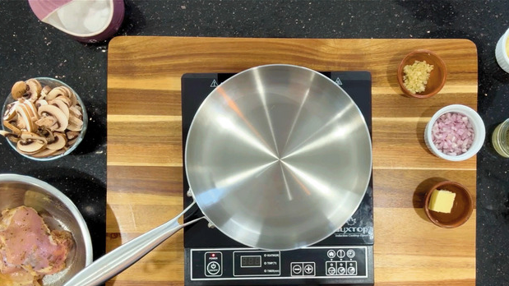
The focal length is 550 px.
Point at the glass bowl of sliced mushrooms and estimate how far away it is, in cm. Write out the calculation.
Location: (43, 118)
Opposite edges: (3, 105), (85, 132)
Apparent size = √((85 − 3)² + (132 − 105)²) = 86 px
Physical size ≈ 13.0 cm
Depth = focal length × physical size / apparent size = 550 × 13.0 / 86 = 83.1 cm
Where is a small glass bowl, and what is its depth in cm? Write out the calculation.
Location: (52, 85)
Opposite edges: (2, 129), (85, 108)
Apparent size = √((85 − 2)² + (129 − 108)²) = 86 px
Physical size ≈ 13.5 cm
Depth = focal length × physical size / apparent size = 550 × 13.5 / 86 = 86.3 cm
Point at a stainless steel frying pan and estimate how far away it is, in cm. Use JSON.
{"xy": [264, 166], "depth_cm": 73.7}
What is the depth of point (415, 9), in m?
0.905
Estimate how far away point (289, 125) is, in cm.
74.7
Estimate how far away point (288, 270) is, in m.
0.817
